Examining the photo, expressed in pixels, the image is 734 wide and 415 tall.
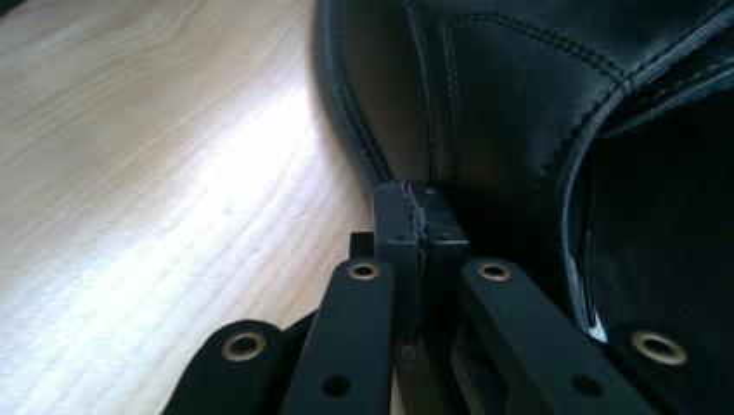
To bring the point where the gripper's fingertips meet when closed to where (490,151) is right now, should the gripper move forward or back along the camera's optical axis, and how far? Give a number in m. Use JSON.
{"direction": "back", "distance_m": 0.023}

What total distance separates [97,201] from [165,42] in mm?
67

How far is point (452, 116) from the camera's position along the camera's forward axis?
9.5cm

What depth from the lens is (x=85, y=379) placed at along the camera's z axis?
4.30 inches

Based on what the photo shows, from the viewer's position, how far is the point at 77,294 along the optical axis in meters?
0.11

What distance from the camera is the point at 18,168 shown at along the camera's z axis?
11.9cm

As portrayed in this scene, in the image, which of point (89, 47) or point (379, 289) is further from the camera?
point (89, 47)

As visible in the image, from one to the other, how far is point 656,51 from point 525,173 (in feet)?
0.10

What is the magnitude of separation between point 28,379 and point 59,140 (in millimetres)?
74

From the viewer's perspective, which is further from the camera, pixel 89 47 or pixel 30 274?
pixel 89 47

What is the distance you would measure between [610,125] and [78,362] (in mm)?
152

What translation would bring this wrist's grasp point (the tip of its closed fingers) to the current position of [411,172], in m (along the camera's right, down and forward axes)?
(0.004, -0.013, 0.006)

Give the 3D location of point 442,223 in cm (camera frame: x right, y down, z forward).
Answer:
(1.8, 0.4, 8.8)

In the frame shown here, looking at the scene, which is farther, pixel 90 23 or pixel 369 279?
pixel 90 23

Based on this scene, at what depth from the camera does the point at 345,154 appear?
0.15 metres

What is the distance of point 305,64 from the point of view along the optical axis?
162 mm

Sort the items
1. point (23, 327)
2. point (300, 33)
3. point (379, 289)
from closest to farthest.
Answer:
point (379, 289)
point (23, 327)
point (300, 33)

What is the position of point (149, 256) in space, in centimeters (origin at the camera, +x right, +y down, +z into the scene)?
(-7.2, 1.6, 12.3)

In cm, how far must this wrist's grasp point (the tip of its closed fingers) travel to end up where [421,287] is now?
3.1

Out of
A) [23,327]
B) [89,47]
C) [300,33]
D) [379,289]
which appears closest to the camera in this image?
[379,289]

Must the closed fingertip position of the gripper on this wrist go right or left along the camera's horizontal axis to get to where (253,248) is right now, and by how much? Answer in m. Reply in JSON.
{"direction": "left", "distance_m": 0.050}

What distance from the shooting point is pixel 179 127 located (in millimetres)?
138

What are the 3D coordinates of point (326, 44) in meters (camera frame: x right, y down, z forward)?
(-0.017, -0.070, 0.159)

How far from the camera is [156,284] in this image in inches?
4.79

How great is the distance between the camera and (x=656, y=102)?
0.07m

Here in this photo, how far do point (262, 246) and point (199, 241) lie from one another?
0.02 meters

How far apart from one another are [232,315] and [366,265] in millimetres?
71
